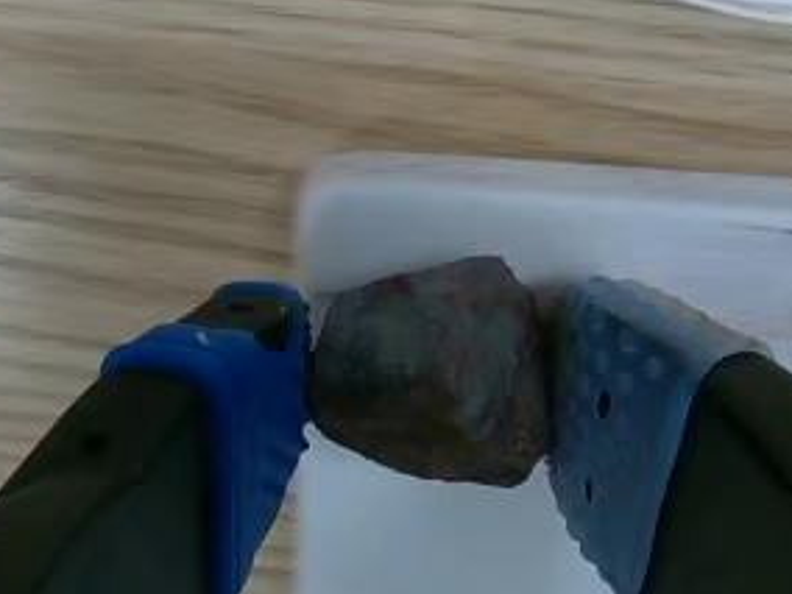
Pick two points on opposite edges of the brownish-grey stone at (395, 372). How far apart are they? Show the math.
Physical span ≈ 2.7 cm
Edges: (310, 372), (545, 372)
Span in pixels = 545 - 310 = 235 px
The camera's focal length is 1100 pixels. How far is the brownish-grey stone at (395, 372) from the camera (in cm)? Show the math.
Depth = focal length * physical span / span in pixels = 1100 * 2.7 / 235 = 12.6 cm
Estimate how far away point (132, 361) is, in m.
0.112
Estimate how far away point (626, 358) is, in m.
0.113
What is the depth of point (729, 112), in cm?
11.3
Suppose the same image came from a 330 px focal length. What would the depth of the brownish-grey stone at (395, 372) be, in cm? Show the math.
Depth = focal length * physical span / span in pixels = 330 * 2.7 / 235 = 3.8 cm
